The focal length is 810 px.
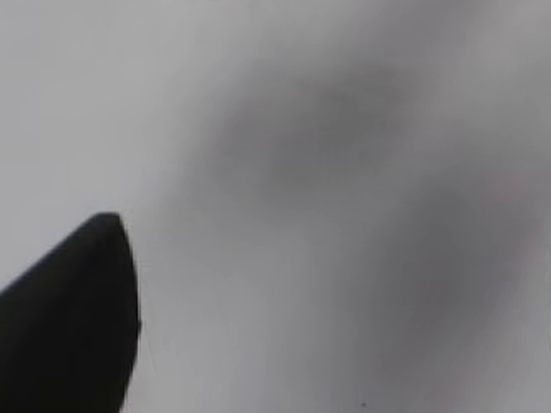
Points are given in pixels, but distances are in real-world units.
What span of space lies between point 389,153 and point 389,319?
6.6cm

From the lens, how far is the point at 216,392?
0.316 metres

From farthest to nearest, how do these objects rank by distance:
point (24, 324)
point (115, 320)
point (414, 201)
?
point (414, 201)
point (115, 320)
point (24, 324)

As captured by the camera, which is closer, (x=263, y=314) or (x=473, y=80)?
(x=473, y=80)

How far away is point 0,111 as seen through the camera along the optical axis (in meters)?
0.268

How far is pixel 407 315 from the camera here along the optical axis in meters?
0.309

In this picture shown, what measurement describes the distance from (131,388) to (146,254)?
54mm

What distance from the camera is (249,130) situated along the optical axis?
27.6cm

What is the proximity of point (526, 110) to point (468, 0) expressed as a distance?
46 mm

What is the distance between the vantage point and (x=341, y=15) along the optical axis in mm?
261

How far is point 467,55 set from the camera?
0.884ft

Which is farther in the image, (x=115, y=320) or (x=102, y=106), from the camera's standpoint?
(x=102, y=106)

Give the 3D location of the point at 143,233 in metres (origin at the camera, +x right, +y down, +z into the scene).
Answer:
(-0.045, 0.009, 0.288)

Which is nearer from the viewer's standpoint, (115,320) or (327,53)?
(115,320)

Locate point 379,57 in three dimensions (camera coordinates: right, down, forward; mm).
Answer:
(34, -50, 268)

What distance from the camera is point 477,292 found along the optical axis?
30.7 centimetres

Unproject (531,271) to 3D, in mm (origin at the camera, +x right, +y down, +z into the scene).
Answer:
(97, 25, 305)

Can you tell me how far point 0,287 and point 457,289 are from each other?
0.525ft

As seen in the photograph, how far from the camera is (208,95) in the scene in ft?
0.885

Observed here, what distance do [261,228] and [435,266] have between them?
67 mm

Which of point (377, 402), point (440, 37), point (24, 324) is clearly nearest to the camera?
point (24, 324)

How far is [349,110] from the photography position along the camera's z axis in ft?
0.902
